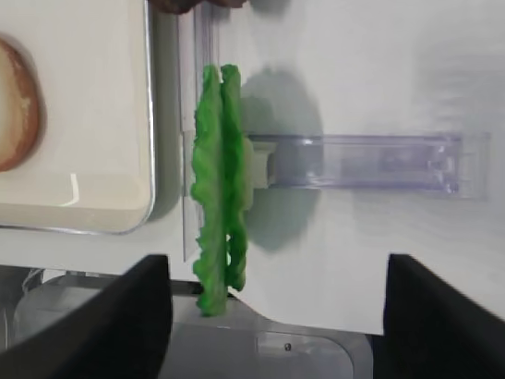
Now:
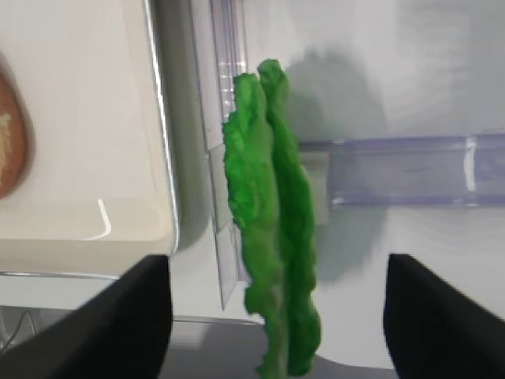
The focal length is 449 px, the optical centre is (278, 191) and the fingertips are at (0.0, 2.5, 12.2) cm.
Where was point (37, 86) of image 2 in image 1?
[54, 79]
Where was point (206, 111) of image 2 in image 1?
[183, 104]
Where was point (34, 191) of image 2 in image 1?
[41, 162]
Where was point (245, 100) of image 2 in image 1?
[204, 80]
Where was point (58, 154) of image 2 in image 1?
[64, 134]
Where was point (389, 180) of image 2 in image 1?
[321, 168]
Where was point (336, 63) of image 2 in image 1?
[284, 76]
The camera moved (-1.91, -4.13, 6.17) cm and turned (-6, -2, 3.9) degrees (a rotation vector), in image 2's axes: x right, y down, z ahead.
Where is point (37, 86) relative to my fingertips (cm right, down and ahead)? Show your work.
Same point in image 1: (54, 79)
Lens distortion: small
With the camera's turn undone = (54, 79) rotated by (6, 2, -3.9) degrees = (58, 45)
Shift in y = 45 - 86 = -41 px
Pixels from centre = 45 - 191 = -146 px
Depth = (focal length × move down - pixels from centre × move ahead) / shift = (449 × (-4.13) - (-146) × 6.17) / (-41) = (-1854.37 - (-900.82)) / (-41) = -953.55 / (-41) = 23.3 cm
Right of the camera = (x - centre x) × depth / focal length = (37 - 278) × 23.3 / 449 = -12.5 cm
Down from the camera = (y - centre y) × depth / focal length = (86 - 191) × 23.3 / 449 = -5.4 cm
Offset = (right, down, depth) - fingertips = (-12.5, -5.4, 23.3) - (0.0, 2.5, 12.2) = (-12.5, -7.9, 11.1) cm
Between the fingers? no
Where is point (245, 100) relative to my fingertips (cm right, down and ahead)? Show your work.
Same point in image 1: (204, 80)
Lens distortion: small
With the camera's turn undone = (204, 80) rotated by (6, 2, -3.9) degrees = (209, 34)
Shift in y = 34 - 100 = -66 px
Pixels from centre = 34 - 191 = -157 px
Depth = (focal length × move down - pixels from centre × move ahead) / shift = (449 × (-4.13) - (-157) × 6.17) / (-66) = (-1854.37 - (-968.69)) / (-66) = -885.68 / (-66) = 13.4 cm
Right of the camera = (x - centre x) × depth / focal length = (245 - 278) × 13.4 / 449 = -1.0 cm
Down from the camera = (y - centre y) × depth / focal length = (100 - 191) × 13.4 / 449 = -2.7 cm
Offset = (right, down, depth) - fingertips = (-1.0, -2.7, 13.4) - (0.0, 2.5, 12.2) = (-1.0, -5.2, 1.2) cm
Between the fingers? no
